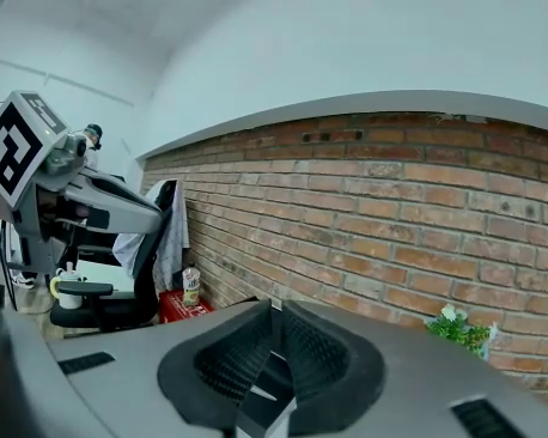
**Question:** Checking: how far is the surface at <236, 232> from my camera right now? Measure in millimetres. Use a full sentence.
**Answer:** Looking through the camera, the surface at <236, 232> is about 862 mm away.

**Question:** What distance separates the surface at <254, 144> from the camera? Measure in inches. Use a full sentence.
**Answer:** From the viewpoint of this photo, the surface at <254, 144> is 34 in away.

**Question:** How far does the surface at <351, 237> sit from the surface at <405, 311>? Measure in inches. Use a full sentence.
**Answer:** The straight-line distance between the surface at <405, 311> and the surface at <351, 237> is 11 in.

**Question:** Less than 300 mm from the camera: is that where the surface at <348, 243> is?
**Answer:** nope

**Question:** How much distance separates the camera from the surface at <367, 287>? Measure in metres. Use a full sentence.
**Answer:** From the lens, the surface at <367, 287> is about 0.50 m away.

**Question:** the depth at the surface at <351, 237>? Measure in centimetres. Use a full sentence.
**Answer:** From the lens, the surface at <351, 237> is about 55 cm away.

